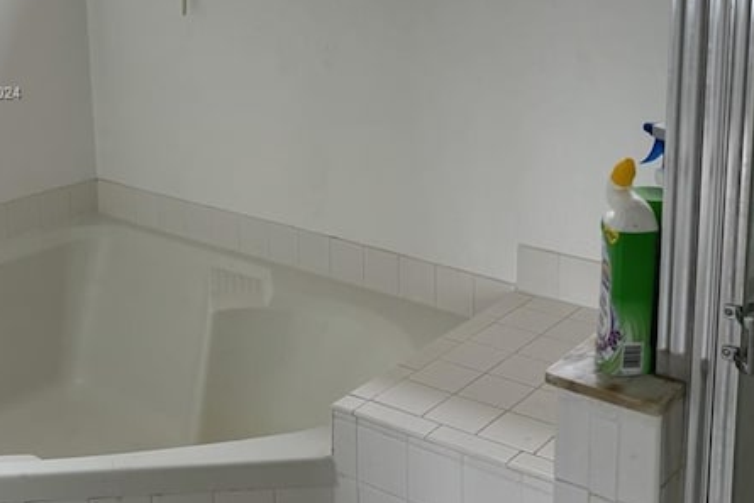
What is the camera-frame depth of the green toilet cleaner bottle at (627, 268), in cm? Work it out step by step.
Edges: (633, 158), (625, 378)
True span across the view ≈ 26.8 cm
Span in the image = sqrt((633 - 625)^2 + (378 - 158)^2) = 220 px
Focal length ≈ 1100 px
Distance from the camera = focal length * true span / span in the image = 1100 * 26.8 / 220 = 134.0 cm
